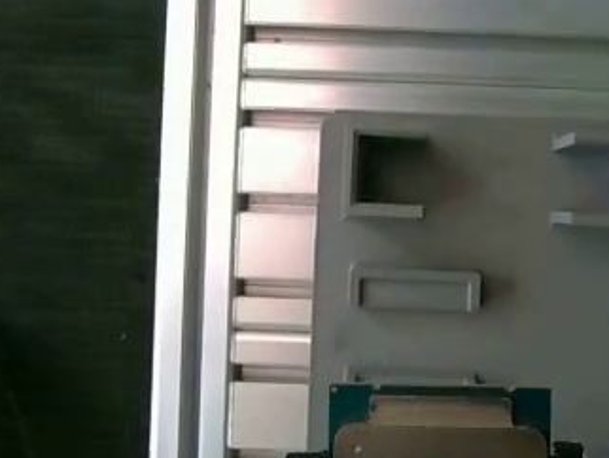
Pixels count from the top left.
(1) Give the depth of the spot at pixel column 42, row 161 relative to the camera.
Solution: Somewhere near 126 centimetres.
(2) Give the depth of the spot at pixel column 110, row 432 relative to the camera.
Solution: Somewhere near 125 centimetres.
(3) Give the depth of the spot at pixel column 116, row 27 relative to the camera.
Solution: Somewhere near 124 centimetres.
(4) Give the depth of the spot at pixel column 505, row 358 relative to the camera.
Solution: Somewhere near 34 centimetres.
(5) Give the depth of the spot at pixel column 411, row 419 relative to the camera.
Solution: Somewhere near 15 centimetres.
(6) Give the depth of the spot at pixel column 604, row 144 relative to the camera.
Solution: Somewhere near 30 centimetres.
